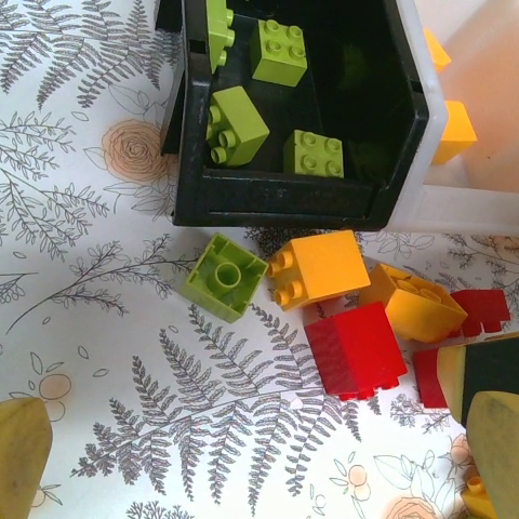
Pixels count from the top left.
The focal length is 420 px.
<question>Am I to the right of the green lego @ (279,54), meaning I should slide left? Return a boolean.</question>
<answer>False</answer>
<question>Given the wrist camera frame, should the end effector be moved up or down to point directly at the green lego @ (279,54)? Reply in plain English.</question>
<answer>That's a move up.</answer>
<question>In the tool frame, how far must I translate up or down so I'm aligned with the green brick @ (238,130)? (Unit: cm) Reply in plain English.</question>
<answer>Shift 3.7 cm up.</answer>
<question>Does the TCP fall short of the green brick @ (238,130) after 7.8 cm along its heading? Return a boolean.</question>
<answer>True</answer>
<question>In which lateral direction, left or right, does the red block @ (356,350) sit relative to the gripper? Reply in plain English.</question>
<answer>Right, that's it.</answer>
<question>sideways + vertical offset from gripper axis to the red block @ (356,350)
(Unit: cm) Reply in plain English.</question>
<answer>Go 4.9 cm to the right and 5.7 cm down.</answer>
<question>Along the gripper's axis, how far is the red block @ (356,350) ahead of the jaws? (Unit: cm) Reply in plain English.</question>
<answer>Approx. 9.6 cm.</answer>
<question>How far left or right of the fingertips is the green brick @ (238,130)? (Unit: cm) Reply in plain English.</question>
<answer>My estimate is 0.9 cm to the left.</answer>
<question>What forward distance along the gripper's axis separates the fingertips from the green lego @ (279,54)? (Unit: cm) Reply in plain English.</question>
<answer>Roughly 22.5 cm ahead of the tips.</answer>
